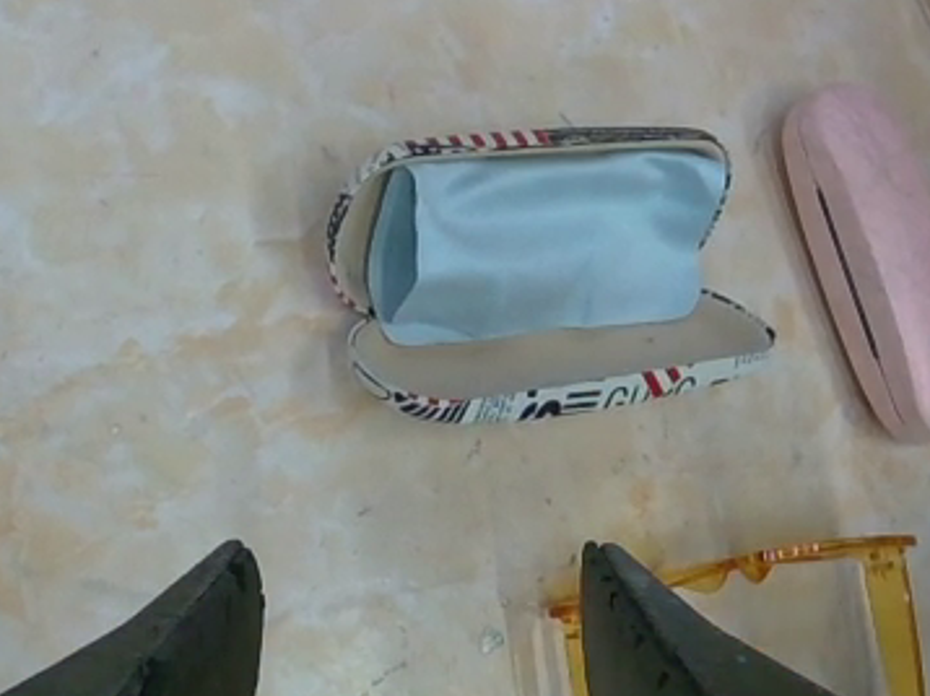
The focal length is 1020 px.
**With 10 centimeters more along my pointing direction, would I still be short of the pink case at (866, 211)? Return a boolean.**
true

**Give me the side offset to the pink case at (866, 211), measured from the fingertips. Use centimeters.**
right: 18.1

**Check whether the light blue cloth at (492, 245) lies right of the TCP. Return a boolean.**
true

